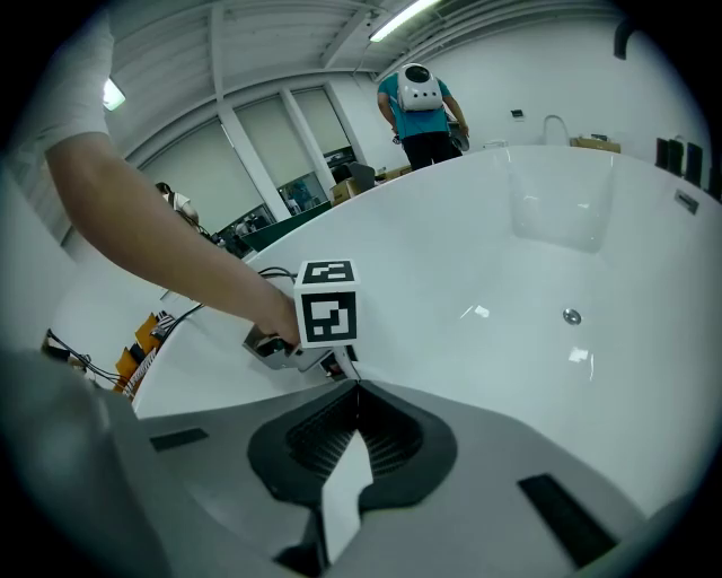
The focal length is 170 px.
Prompt: Where along the depth axis is the surface at (352,169), counting from the camera? Answer in a sentence.
Response: I'd say 1703 millimetres.

Prompt: Where along the depth axis is the surface at (457,366), counting from the camera? Answer in a sentence.
Response: I'd say 398 millimetres.

Prompt: Where along the depth axis is the surface at (276,158), counting from the camera? Answer in a sentence.
Response: I'd say 1907 millimetres.

Prompt: Where along the depth axis is the surface at (323,180), counting from the camera? Answer in a sentence.
Response: I'd say 2347 millimetres.

Prompt: Where along the depth axis is the surface at (408,274), counting from the camera? Answer in a sentence.
Response: I'd say 394 millimetres.

Prompt: Where along the depth axis is the surface at (402,287), counting from the camera? Answer in a sentence.
Response: I'd say 392 millimetres.

Prompt: How far apart, point to point, are the surface at (276,158) and the surface at (352,169)? Tell me briefly.
Response: ~1236 millimetres

Prompt: What's the distance from my viewpoint to the surface at (372,324)? Tell me briefly.
Response: Depth: 373 millimetres.

